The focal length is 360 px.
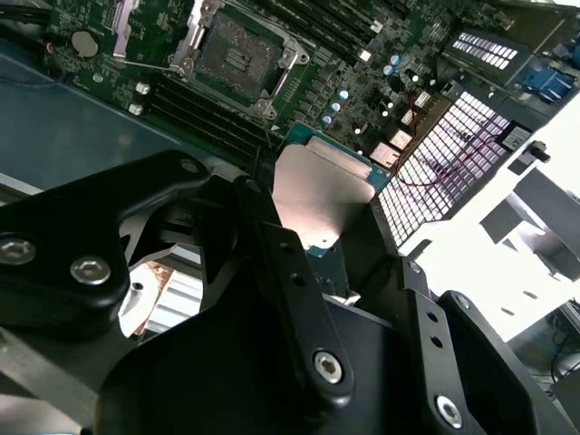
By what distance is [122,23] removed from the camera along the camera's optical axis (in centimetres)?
23.6

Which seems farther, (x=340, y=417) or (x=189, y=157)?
(x=189, y=157)

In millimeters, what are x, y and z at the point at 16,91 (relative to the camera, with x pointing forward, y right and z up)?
(269, -206, 94)

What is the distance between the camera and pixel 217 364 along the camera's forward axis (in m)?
0.062

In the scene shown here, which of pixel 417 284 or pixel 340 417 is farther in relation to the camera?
pixel 417 284

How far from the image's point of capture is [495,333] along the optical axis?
0.100m

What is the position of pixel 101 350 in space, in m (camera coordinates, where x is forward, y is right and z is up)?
(0.061, -0.032, -0.023)

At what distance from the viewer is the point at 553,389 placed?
2.126m

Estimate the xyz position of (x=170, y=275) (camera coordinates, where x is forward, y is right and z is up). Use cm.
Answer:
(45.9, -15.0, -7.7)

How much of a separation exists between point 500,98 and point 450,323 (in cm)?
19.4

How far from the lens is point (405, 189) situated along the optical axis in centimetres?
29.2

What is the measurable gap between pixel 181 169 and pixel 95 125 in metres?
0.236

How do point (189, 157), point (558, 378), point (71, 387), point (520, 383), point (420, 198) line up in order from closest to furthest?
1. point (71, 387)
2. point (520, 383)
3. point (189, 157)
4. point (420, 198)
5. point (558, 378)

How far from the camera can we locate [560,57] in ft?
0.641

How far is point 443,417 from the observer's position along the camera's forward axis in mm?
64

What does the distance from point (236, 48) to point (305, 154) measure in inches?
7.90

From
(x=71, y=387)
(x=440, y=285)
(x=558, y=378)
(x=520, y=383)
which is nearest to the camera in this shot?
(x=71, y=387)

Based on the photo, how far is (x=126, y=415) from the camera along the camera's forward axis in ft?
0.164

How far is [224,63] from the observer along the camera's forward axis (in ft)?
0.985

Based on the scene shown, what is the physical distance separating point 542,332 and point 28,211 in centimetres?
228.7

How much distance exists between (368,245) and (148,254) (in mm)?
79

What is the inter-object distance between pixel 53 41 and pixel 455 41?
323 millimetres

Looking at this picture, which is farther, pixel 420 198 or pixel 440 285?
pixel 440 285
